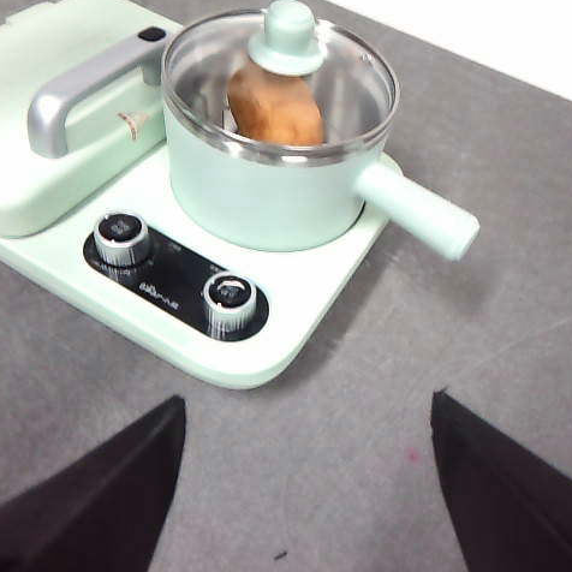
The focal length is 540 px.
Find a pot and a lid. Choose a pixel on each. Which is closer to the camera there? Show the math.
Pot: at (267, 196), depth ~ 34.3 cm
Lid: at (355, 88), depth ~ 39.2 cm
Compare the depths: 34.3 < 39.2
Closer to the camera: pot
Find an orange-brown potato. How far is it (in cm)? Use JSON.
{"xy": [275, 109], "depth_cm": 35.9}
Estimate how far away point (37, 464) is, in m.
0.329
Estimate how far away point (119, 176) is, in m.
0.409
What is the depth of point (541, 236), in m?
0.525
